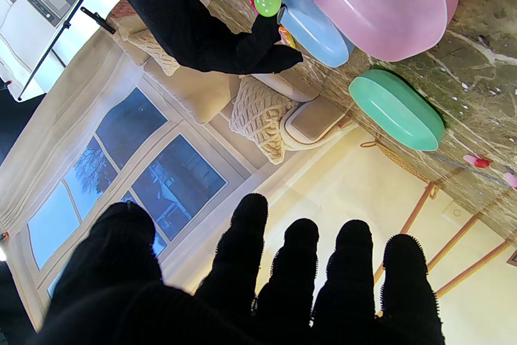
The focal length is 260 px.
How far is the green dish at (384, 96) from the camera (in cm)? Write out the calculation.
Actual size ≈ 12.4 cm
Opposite edges: (361, 75), (437, 146)
Apparent size = √((437 − 361)² + (146 − 75)²) = 104 px
Distance from the camera = focal length × actual size / apparent size = 260 × 12.4 / 104 = 31.0 cm
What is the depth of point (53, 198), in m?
0.856
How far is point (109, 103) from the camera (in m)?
0.880
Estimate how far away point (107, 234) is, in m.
0.066
